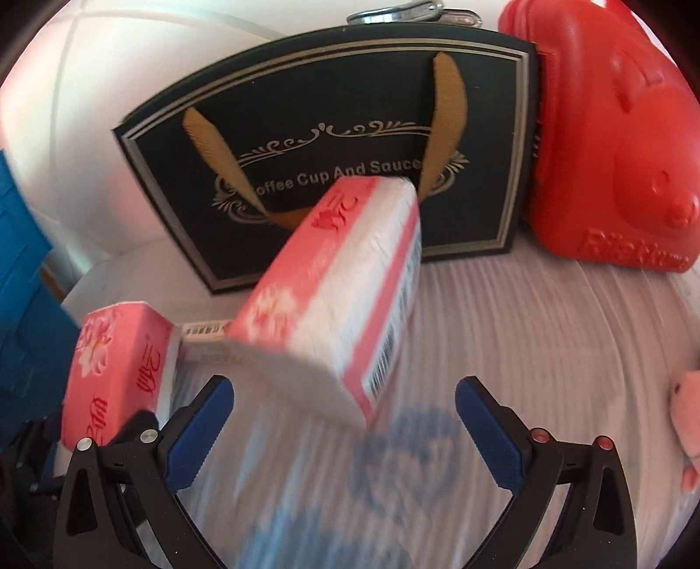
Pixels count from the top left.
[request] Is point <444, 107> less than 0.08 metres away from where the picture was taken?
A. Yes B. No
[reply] B
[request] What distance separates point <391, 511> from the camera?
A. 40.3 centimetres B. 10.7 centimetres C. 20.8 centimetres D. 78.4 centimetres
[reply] B
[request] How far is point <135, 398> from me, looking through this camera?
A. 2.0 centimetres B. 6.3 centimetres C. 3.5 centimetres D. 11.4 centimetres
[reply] D
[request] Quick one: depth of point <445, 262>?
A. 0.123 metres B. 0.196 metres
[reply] B
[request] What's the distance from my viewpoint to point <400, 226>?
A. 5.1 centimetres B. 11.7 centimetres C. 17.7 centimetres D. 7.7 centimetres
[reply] B
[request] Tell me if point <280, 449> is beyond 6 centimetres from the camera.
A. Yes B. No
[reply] A
